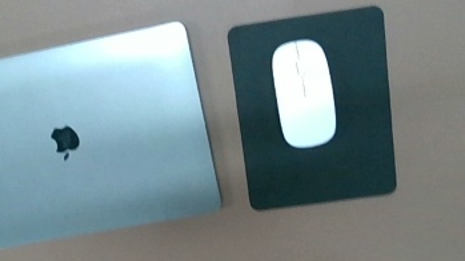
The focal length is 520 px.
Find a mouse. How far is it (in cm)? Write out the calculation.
Pixel: (300, 64)
Edges: (296, 40), (312, 146)
Span in pixels = sqrt((312 - 296)^2 + (146 - 40)^2) = 107 px
Real span ≈ 11.7 cm
Distance = focal length * real span / span in pixels = 520 * 11.7 / 107 = 56.9 cm
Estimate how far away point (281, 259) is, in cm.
59.3
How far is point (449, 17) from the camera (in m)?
0.532
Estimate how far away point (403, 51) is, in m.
0.541
